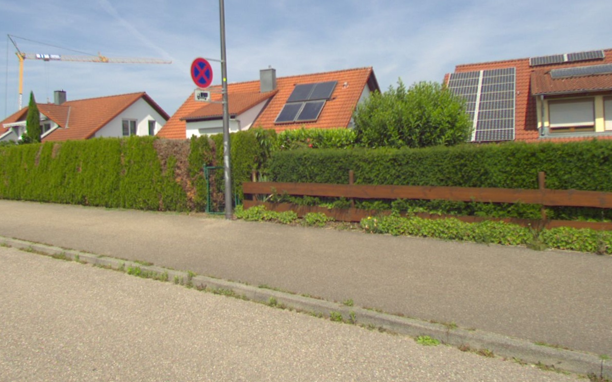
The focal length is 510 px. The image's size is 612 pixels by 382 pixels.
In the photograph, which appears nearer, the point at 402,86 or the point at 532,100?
the point at 402,86

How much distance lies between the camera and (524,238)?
23.4 feet

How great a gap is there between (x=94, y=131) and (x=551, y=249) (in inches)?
1205

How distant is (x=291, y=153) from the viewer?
9.66 metres

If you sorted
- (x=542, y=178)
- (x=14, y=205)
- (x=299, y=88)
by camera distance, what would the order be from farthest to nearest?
(x=299, y=88) → (x=14, y=205) → (x=542, y=178)

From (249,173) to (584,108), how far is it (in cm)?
1519

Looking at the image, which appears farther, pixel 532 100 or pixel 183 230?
pixel 532 100

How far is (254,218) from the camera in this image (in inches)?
387

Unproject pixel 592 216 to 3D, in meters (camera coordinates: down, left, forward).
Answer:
(0.31, -3.65, 6.96)

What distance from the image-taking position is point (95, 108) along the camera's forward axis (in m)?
36.1

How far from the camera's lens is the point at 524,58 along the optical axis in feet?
84.5

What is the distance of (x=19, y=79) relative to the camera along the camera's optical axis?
203 feet

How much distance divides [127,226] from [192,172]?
6.24ft

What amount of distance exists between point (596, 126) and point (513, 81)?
16.7ft

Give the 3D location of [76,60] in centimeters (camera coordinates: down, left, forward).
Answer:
(-1728, 3144, 6625)

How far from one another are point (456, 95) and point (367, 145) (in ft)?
7.23

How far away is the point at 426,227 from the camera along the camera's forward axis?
7831mm

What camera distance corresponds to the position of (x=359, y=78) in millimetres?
28097

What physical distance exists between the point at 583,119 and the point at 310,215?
1511 cm

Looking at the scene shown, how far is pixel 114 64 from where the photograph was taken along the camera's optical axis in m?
69.4

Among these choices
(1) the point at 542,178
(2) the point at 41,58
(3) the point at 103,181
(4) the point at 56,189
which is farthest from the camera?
(2) the point at 41,58

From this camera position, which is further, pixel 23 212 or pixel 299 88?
pixel 299 88

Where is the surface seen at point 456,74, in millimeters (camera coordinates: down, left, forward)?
(-5765, -7508, 26104)
